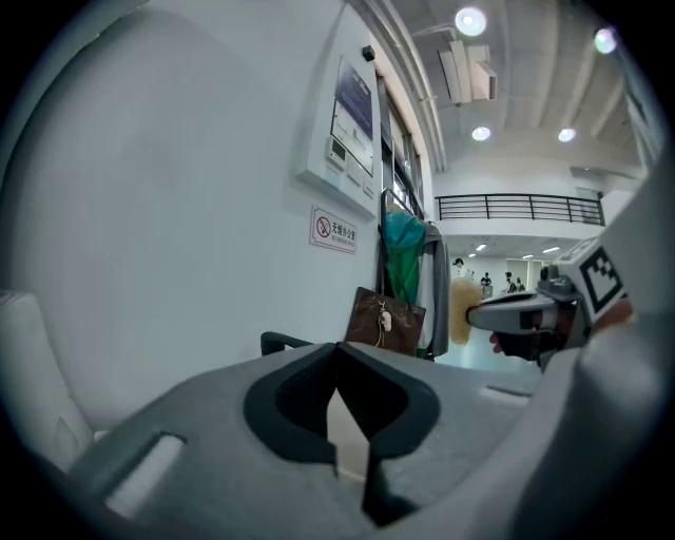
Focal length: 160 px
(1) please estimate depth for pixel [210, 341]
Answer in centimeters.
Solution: Close to 23.3 cm.
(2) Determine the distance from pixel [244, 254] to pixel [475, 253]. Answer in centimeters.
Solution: Just about 682.4 cm.
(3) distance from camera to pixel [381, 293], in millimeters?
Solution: Somewhere near 658 mm.
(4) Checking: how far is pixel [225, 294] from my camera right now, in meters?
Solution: Pixel [225, 294] sits about 0.261 m away.
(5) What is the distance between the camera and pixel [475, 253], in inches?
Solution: About 185.1 in from the camera.
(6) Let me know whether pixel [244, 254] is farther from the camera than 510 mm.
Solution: No.
